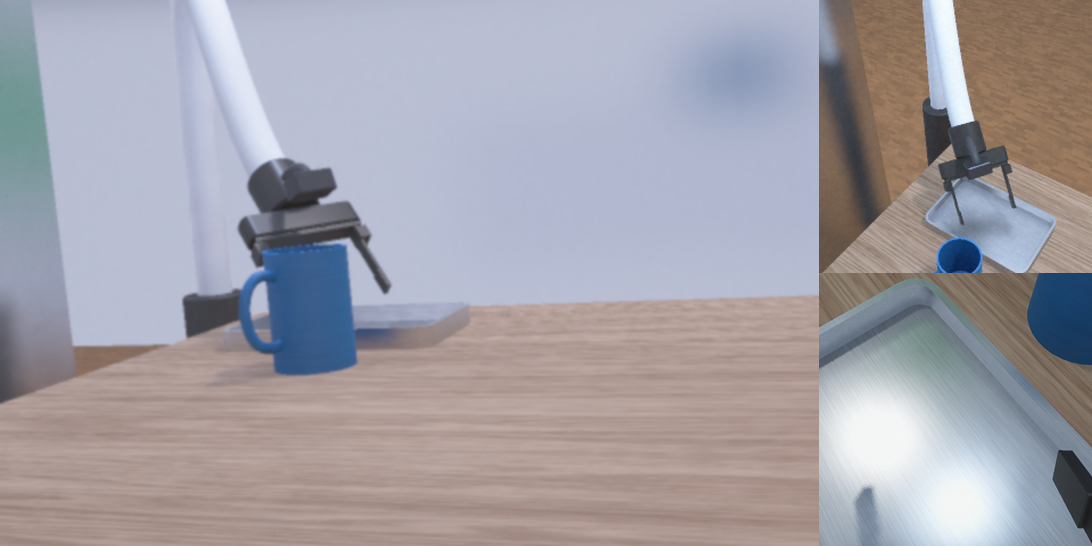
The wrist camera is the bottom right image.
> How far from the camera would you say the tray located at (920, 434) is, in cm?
approximately 14.8 cm
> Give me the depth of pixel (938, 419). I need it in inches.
approximately 5.9 in
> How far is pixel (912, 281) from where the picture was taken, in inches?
approximately 6.6 in
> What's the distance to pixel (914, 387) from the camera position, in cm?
approximately 15.9 cm
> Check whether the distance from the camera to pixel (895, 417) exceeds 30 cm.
no
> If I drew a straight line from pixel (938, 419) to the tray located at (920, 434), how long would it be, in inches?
approximately 0.6 in
